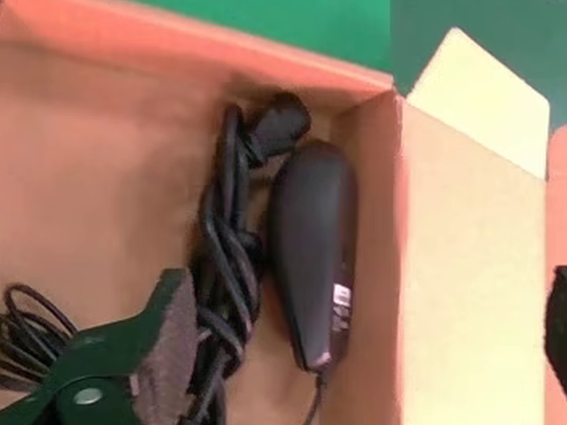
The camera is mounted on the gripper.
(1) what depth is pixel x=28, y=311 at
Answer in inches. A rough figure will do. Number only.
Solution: 11
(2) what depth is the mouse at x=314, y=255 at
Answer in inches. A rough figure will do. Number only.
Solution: 12
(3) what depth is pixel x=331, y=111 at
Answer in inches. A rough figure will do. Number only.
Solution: 14
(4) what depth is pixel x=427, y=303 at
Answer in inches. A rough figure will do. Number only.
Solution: 15
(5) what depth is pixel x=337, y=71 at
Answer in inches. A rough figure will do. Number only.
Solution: 12
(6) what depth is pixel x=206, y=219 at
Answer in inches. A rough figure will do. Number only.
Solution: 12
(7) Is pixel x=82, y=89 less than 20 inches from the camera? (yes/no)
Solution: Yes.
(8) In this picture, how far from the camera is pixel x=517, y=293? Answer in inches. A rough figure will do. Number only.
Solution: 16
